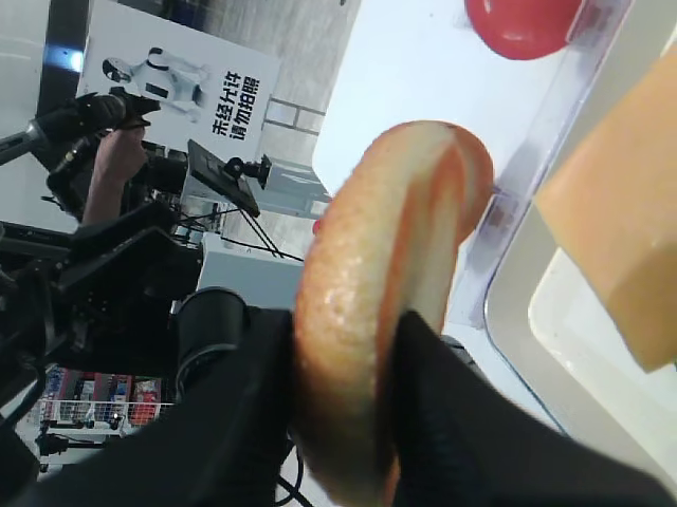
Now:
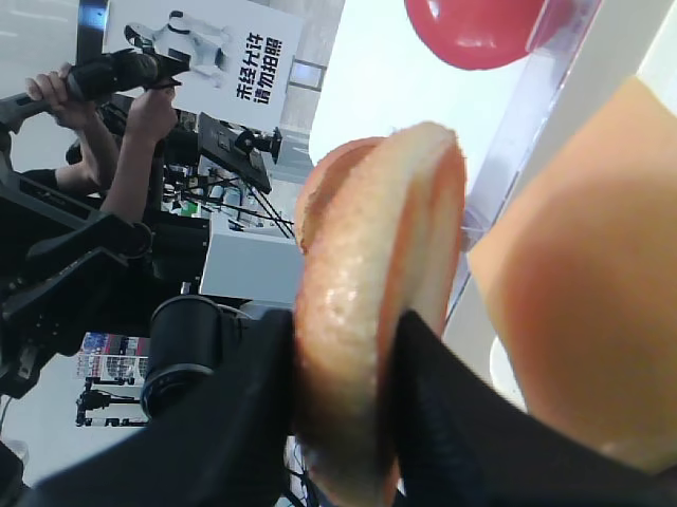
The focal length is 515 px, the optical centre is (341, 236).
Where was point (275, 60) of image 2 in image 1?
[252, 98]
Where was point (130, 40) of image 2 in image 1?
[108, 74]
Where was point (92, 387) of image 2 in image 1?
[48, 430]
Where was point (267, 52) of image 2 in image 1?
[244, 90]
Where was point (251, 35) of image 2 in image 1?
[229, 73]
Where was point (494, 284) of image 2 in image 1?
[560, 218]
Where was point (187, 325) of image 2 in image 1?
[218, 314]
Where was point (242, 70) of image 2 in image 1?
[219, 106]
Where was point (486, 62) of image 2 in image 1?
[527, 54]
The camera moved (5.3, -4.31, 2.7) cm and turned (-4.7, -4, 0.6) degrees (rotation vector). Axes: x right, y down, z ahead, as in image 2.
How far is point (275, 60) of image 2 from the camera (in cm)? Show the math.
Same point in image 1: (252, 98)
Lens distortion: small
With the camera's turn undone = (252, 98) rotated by (4.7, 4, -0.6) degrees = (285, 54)
Shift in x = 285 − 275 = 10 px
Pixels from centre = 285 − 341 = -56 px
Depth = (focal length × move right − pixels from centre × move ahead) / shift = (515 × 5.3 − (-56) × 2.7) / 10 = (2729.5 − (-151.2)) / 10 = 2880.7 / 10 = 288.1 cm
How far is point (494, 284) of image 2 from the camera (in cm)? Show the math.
Same point in image 1: (560, 218)
Lens distortion: small
With the camera's turn undone = (560, 218) rotated by (4.7, 4, -0.6) degrees = (605, 172)
Shift in y = 172 − 284 = -112 px
Pixels from centre = 172 − 236 = -64 px
Depth = (focal length × move down − pixels from centre × move ahead) / shift = (515 × (-4.31) − (-64) × 2.7) / (-112) = (-2219.65 − (-172.8)) / (-112) = -2046.85 / (-112) = 18.3 cm
